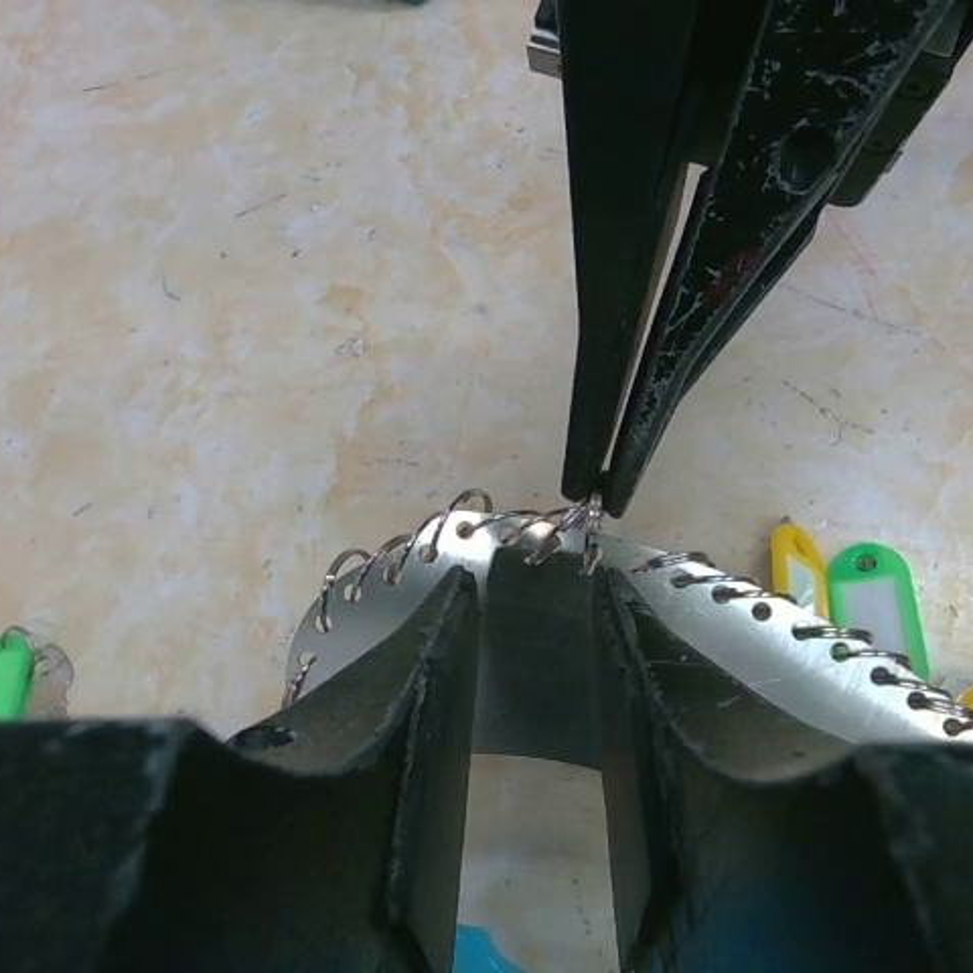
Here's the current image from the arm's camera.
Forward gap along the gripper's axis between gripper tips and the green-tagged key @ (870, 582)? 0.041 m
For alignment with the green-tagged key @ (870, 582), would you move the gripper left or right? right
